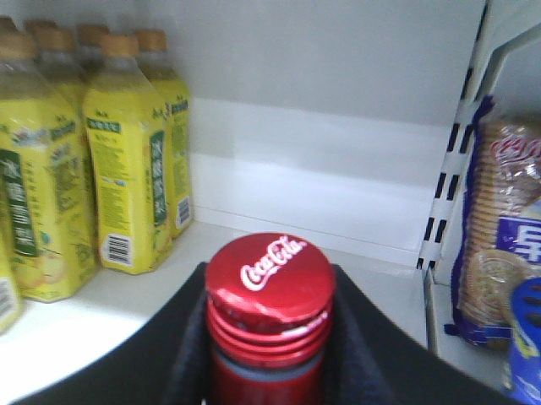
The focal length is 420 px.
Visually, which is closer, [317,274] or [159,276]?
[317,274]

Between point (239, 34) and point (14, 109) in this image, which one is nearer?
point (14, 109)

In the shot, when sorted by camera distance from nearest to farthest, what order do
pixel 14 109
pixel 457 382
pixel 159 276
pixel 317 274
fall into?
pixel 457 382 < pixel 317 274 < pixel 14 109 < pixel 159 276

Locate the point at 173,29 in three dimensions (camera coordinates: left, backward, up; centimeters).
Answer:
(9.8, -43.2, 16.6)

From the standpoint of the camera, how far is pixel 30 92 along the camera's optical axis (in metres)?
0.31

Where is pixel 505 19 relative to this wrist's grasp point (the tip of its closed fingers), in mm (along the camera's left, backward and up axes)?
(-157, -161, 145)

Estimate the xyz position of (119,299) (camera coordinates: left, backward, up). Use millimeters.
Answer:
(133, -374, -97)

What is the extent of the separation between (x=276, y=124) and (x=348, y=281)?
347 millimetres

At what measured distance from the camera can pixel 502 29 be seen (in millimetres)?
284

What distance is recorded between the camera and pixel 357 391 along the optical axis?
0.203 feet

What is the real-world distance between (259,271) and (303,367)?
2.5cm

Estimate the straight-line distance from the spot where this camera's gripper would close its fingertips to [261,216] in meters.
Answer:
0.37

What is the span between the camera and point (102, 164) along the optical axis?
0.37 m

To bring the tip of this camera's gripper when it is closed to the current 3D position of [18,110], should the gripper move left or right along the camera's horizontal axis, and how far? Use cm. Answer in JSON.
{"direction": "left", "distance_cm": 17.8}

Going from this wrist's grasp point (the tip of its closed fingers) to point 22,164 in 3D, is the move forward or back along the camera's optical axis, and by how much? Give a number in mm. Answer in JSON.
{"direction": "forward", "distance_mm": 190}

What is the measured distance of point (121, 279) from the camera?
401 mm

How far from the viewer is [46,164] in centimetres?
31.9

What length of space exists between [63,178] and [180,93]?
14.8cm

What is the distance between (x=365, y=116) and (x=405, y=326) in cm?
19.6

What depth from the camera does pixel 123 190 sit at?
0.37 m

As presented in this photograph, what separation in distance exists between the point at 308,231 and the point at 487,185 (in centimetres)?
20.2

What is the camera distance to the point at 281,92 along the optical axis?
0.42m

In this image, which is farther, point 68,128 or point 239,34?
point 239,34

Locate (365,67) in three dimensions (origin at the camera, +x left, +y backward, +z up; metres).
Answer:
(-0.089, -0.390, 0.115)

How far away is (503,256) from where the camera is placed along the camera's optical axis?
324 mm

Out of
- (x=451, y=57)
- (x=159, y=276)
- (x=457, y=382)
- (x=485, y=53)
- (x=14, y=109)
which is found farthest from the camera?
(x=159, y=276)

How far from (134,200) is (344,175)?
0.21m
